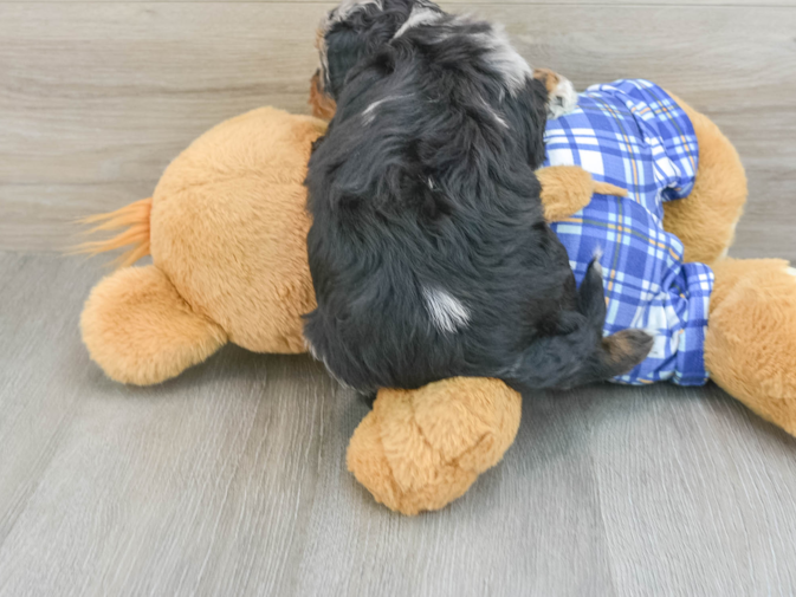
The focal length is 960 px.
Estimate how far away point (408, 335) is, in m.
0.54
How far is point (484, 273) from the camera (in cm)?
53.6
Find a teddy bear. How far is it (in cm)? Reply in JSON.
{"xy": [589, 206], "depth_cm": 59.6}
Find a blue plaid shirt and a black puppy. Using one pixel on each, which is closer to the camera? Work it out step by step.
Blue plaid shirt: pixel (634, 221), depth ≈ 60.6 cm
Black puppy: pixel (440, 211), depth ≈ 53.4 cm
Comparison: 53.4 < 60.6
Closer to the camera: black puppy
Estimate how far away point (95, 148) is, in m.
0.79
